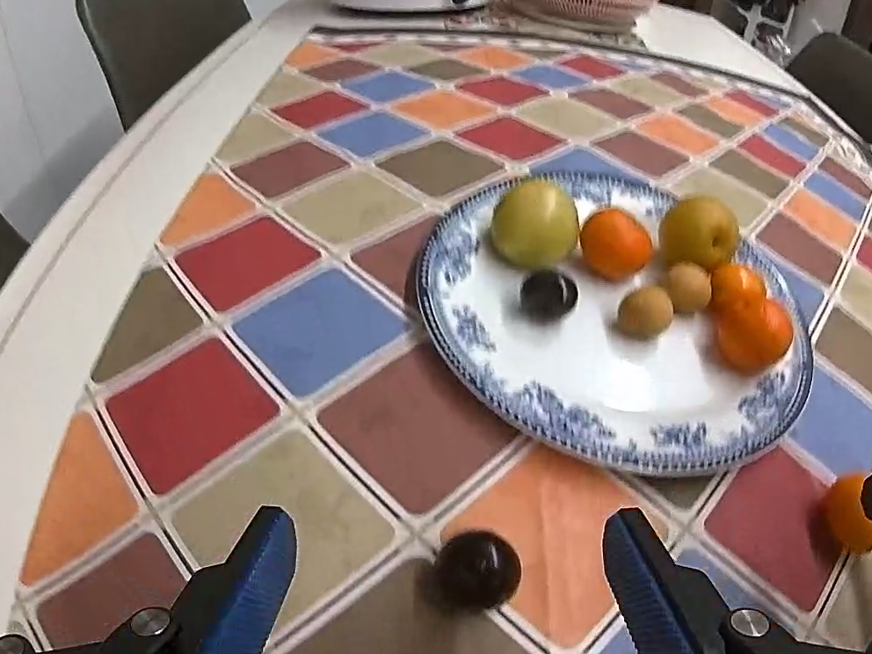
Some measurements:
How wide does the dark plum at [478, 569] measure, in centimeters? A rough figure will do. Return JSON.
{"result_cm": 3}

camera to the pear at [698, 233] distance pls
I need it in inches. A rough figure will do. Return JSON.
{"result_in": 11}

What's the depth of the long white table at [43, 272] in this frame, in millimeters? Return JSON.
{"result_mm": 284}

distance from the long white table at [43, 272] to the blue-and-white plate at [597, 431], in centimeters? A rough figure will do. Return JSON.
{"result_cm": 35}

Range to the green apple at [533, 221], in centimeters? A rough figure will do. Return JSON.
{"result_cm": 27}

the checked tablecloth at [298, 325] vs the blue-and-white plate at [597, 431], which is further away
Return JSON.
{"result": "checked tablecloth"}

